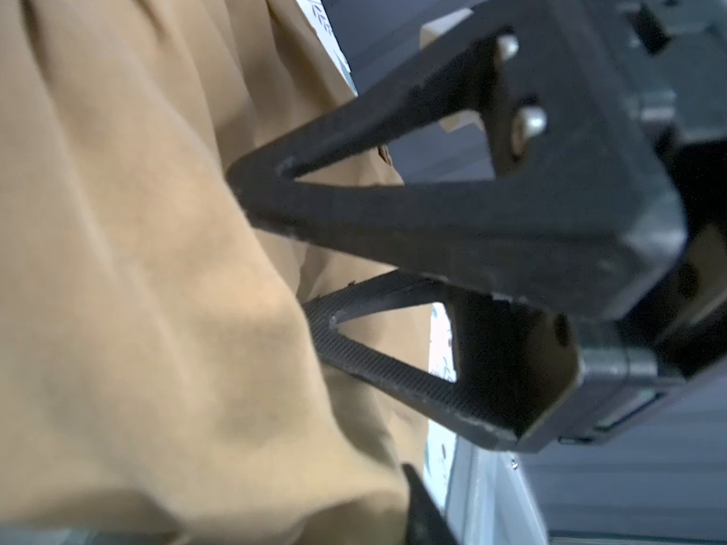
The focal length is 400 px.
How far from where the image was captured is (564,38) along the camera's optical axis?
0.234ft

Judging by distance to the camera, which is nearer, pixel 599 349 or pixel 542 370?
pixel 599 349

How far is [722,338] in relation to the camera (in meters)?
0.08

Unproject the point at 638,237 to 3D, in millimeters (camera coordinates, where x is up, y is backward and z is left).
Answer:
(4, -52, -34)

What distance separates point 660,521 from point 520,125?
54.8cm

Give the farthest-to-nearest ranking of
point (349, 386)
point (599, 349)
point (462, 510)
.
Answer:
point (462, 510) > point (349, 386) > point (599, 349)

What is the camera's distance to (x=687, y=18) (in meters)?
0.08

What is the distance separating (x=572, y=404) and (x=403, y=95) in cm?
7.6

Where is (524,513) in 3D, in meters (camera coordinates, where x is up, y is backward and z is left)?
(-0.228, -0.427, -0.161)

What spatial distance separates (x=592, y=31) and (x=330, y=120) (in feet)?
0.17

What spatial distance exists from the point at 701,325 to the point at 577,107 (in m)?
0.04

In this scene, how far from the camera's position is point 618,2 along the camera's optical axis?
0.08 meters

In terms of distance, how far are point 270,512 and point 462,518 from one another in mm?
257

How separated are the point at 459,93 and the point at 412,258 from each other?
0.139ft

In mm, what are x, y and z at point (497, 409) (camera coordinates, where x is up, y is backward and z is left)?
(-39, -127, -40)

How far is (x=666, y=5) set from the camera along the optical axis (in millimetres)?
81

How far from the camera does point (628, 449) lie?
0.43 meters

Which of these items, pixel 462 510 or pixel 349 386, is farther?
pixel 462 510

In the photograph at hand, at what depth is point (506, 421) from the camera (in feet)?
0.41

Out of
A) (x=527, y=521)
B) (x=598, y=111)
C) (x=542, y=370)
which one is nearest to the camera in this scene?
(x=598, y=111)

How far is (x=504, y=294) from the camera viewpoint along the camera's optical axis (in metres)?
0.07

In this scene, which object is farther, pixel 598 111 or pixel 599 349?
pixel 599 349

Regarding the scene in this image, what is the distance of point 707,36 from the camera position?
75 mm
